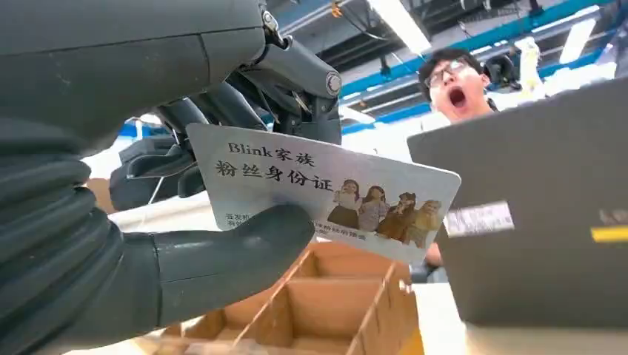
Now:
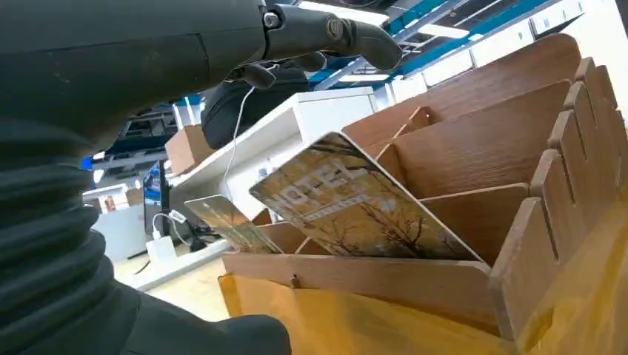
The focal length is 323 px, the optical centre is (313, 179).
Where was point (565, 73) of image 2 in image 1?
hidden
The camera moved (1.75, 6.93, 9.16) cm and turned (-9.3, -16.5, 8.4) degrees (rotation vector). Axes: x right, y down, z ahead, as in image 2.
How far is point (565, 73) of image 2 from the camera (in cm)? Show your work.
Match in image 1: hidden, so can't triangulate
Depth by eye ≈ 19.1 cm
